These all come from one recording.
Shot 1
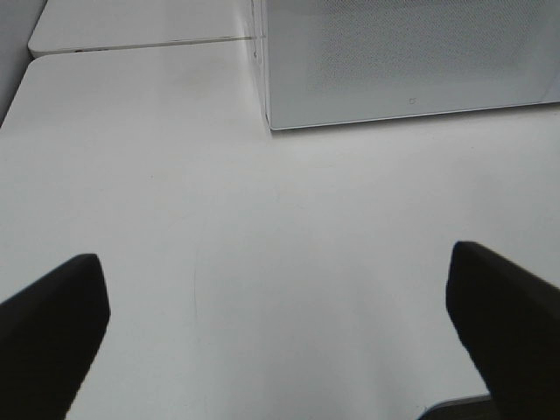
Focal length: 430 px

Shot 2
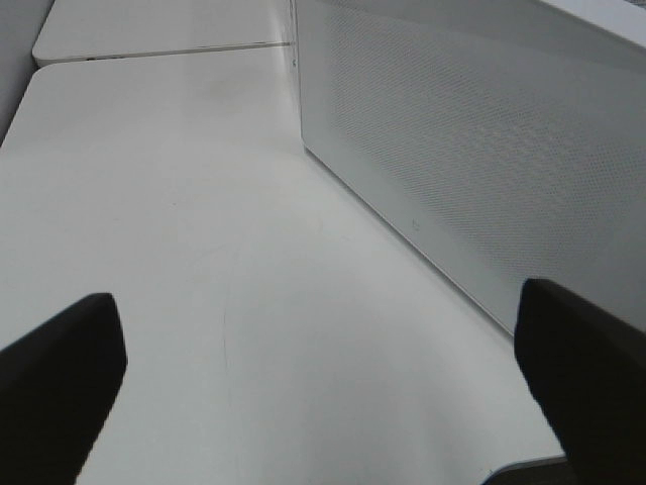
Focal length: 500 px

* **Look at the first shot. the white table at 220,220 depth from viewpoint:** 45.5 centimeters
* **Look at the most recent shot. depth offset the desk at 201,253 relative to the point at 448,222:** 6.5 centimeters
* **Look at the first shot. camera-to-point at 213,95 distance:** 60.7 centimeters
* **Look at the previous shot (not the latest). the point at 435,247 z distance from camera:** 42.4 centimeters
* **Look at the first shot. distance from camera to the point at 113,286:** 40.5 centimeters
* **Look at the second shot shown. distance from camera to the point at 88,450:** 10.6 centimeters
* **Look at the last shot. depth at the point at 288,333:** 39.9 centimeters
